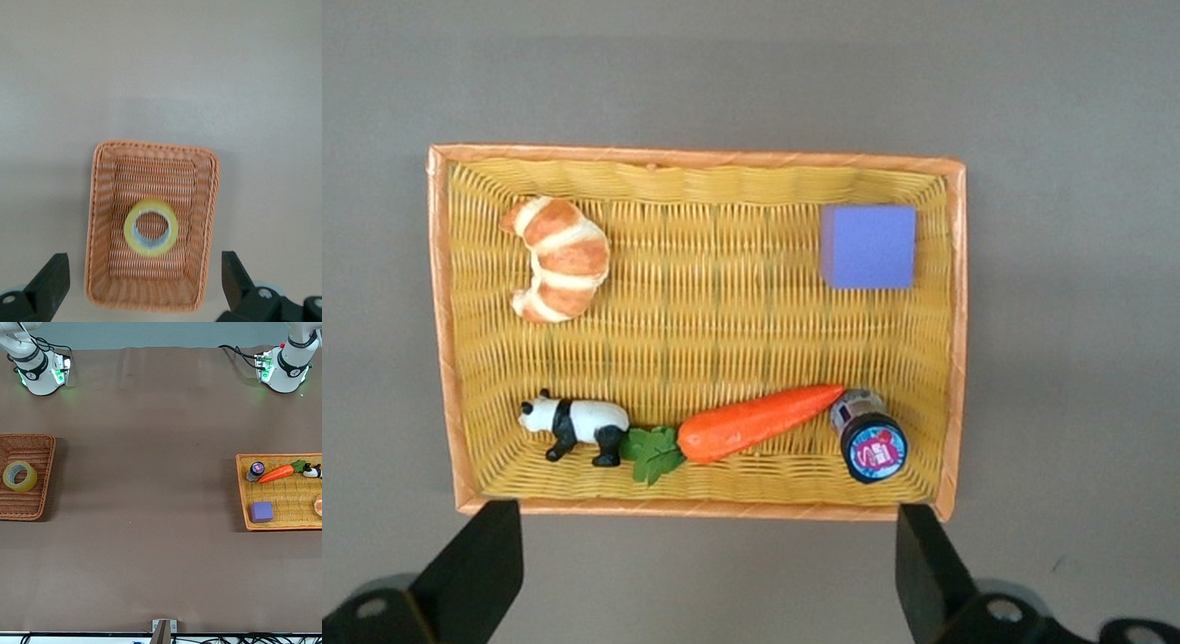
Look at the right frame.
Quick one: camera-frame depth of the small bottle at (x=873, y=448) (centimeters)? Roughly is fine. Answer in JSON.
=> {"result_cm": 47}
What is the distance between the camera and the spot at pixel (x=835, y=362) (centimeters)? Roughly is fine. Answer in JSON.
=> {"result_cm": 55}
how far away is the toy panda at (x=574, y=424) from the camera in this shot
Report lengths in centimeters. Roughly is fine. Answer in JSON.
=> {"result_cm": 52}
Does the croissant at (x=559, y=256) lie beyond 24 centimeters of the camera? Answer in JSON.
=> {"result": true}
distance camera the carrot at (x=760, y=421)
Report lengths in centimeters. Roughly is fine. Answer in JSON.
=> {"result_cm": 53}
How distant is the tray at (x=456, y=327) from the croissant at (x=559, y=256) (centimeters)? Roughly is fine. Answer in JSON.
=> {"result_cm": 10}
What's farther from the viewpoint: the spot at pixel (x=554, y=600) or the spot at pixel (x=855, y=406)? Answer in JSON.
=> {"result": "spot at pixel (x=554, y=600)"}
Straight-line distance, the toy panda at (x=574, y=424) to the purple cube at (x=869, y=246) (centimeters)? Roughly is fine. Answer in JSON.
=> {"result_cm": 27}
